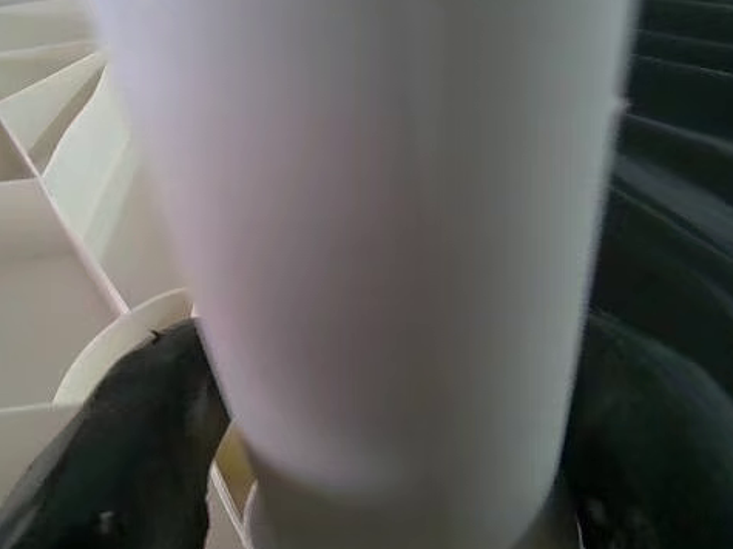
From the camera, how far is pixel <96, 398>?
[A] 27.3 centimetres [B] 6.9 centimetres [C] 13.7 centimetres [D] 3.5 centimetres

B

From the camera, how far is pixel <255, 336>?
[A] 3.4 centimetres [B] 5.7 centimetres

B

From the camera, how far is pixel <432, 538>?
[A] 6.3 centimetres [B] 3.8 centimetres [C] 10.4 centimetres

A

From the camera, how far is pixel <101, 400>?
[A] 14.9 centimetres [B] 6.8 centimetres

B

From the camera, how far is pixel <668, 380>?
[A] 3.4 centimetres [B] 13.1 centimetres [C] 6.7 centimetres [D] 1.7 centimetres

C

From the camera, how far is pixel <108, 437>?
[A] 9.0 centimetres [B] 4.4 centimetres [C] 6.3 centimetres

C

